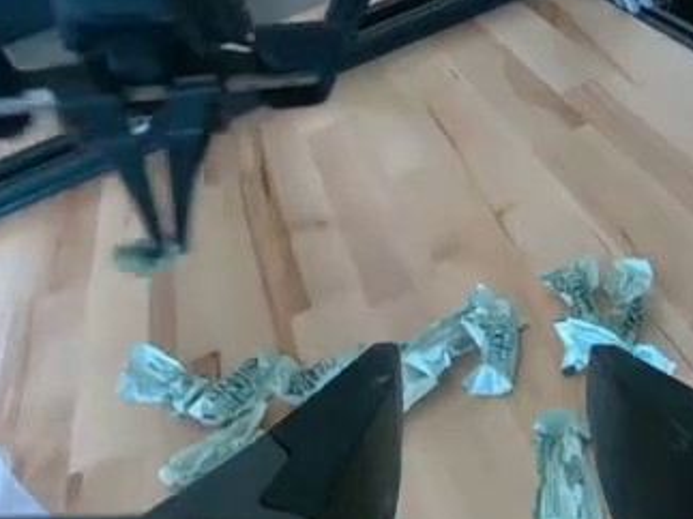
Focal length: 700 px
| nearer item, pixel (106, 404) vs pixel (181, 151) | pixel (181, 151) |
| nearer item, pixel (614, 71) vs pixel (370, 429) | pixel (370, 429) |
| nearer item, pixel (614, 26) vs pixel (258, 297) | pixel (258, 297) |
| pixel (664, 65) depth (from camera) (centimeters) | 45.3 |
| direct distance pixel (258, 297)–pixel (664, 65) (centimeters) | 31.2 |
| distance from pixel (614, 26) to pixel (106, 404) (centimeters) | 44.3 |
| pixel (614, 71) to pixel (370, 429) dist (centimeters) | 45.8 |
